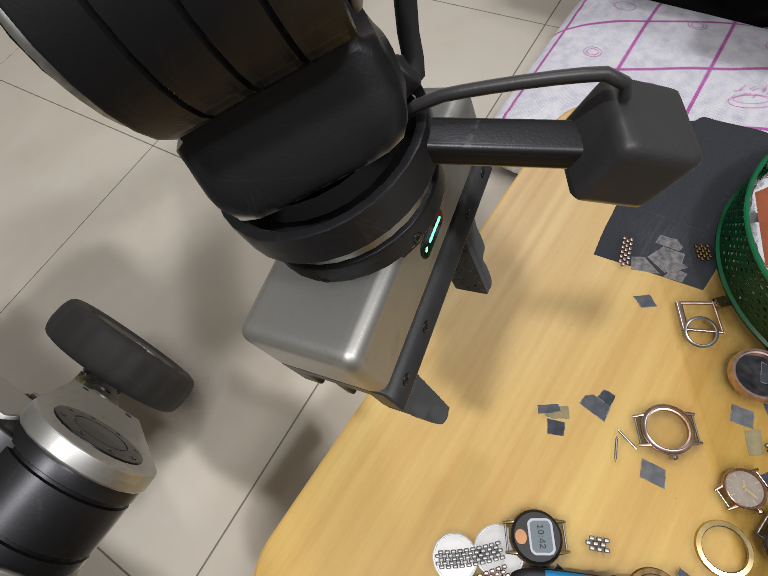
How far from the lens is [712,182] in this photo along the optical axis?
489 mm

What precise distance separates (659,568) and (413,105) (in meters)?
0.387

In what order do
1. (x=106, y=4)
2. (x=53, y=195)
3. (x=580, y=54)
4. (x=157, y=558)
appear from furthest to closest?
(x=53, y=195) → (x=580, y=54) → (x=157, y=558) → (x=106, y=4)

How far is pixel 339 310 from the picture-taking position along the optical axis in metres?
0.152

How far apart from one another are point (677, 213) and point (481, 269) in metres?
0.319

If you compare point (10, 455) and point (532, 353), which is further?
point (532, 353)

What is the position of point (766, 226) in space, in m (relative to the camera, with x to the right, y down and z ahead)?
(0.310, -0.050, 0.404)

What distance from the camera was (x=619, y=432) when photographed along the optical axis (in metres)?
0.400

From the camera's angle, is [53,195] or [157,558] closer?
[157,558]

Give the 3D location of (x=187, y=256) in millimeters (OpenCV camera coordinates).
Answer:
(-355, -57, 903)

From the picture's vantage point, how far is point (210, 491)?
27.90 inches

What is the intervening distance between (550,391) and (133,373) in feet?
1.620

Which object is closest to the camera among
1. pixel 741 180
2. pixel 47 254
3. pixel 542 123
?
pixel 542 123

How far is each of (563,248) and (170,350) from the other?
64.0cm

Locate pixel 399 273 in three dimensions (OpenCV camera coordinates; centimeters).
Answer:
(0.5, -0.5, 15.6)

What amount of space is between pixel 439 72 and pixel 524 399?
792mm

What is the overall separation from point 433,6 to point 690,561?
1117mm

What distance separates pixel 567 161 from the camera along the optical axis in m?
0.130

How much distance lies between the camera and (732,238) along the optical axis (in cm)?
42.8

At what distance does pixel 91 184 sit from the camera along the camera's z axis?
1.024m

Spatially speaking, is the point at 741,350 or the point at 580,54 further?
the point at 580,54

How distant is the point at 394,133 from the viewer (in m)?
0.123

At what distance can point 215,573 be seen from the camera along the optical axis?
2.165 ft
